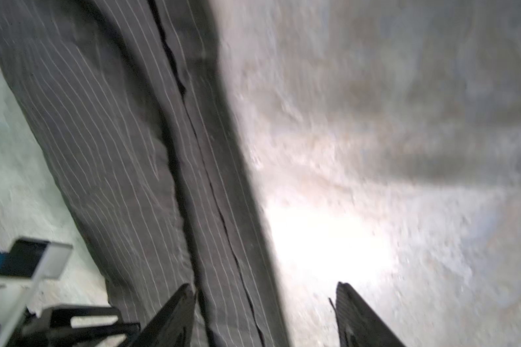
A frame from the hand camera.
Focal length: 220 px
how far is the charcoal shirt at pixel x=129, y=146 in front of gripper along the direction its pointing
~10.3 cm

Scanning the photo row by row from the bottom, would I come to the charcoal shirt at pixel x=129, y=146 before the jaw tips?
no

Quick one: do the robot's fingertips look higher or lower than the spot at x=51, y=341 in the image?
higher

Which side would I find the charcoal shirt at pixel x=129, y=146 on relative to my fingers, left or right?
left

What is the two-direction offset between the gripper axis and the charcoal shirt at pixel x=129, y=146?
10.3 cm left; 2.4 cm up

